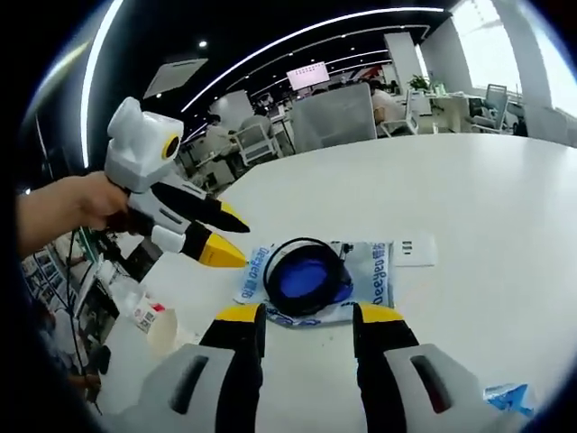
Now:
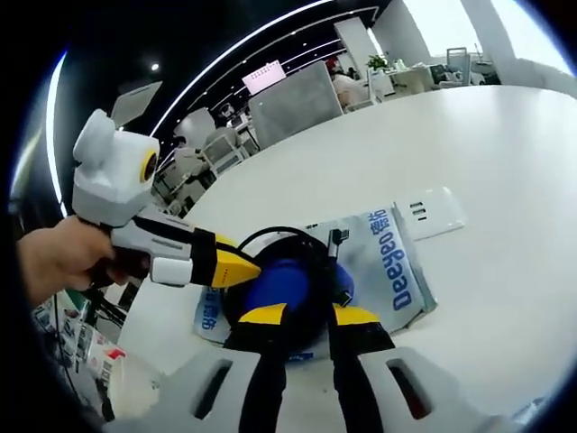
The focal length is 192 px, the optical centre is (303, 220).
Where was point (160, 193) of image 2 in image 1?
[183, 163]
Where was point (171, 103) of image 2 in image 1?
[212, 80]
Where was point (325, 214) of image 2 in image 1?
[339, 232]
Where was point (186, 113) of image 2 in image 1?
[224, 92]
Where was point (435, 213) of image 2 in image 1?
[417, 253]
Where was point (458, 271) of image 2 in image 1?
[418, 294]
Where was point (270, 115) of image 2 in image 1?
[310, 122]
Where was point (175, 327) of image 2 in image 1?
[203, 293]
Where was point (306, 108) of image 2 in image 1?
[343, 123]
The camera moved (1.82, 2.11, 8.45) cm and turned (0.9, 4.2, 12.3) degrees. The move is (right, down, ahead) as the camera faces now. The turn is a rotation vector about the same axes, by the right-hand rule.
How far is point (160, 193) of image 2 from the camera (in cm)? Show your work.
In image 1: (183, 163)
Lens distortion: too large to triangulate
Estimated depth ≈ 401.7 cm
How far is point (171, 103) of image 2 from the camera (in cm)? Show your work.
In image 1: (212, 80)
Lens distortion: too large to triangulate
Estimated depth ≈ 304.6 cm
